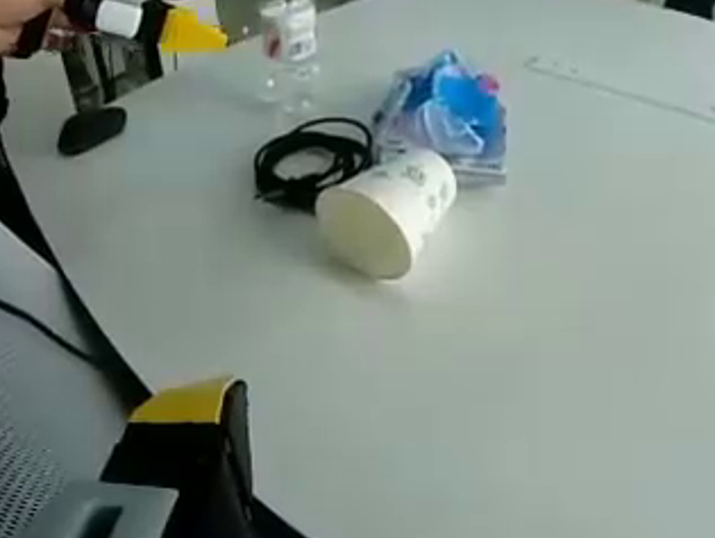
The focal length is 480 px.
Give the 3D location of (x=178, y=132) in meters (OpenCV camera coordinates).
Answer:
(-0.213, -0.143, 0.513)

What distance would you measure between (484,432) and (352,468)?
7.0 centimetres

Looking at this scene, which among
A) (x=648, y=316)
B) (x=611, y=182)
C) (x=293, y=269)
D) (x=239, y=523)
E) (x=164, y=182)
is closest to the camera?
(x=239, y=523)

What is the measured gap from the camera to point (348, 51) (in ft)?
2.142

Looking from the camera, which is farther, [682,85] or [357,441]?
[682,85]

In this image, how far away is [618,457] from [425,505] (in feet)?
0.328

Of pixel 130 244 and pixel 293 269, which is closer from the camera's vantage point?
pixel 293 269

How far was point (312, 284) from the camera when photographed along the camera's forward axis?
0.329 meters

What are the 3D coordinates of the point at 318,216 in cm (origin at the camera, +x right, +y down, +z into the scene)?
(-2.6, -3.4, 32.6)

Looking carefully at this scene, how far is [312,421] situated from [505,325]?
0.423 feet

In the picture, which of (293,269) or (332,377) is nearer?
(332,377)

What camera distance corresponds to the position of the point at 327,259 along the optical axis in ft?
1.134

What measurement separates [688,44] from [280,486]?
2.883 feet

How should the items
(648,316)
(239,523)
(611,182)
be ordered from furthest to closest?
1. (611,182)
2. (648,316)
3. (239,523)

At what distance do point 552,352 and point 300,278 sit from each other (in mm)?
173

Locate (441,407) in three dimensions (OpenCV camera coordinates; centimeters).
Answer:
(4.2, 7.6, 25.2)

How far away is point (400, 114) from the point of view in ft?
1.390

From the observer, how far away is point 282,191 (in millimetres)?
388

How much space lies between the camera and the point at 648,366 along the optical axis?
0.795 ft

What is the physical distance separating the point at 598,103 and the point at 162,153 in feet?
1.629

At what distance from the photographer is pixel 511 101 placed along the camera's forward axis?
49.7 cm

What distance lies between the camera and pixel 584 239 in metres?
0.326

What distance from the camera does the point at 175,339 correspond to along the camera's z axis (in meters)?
0.305
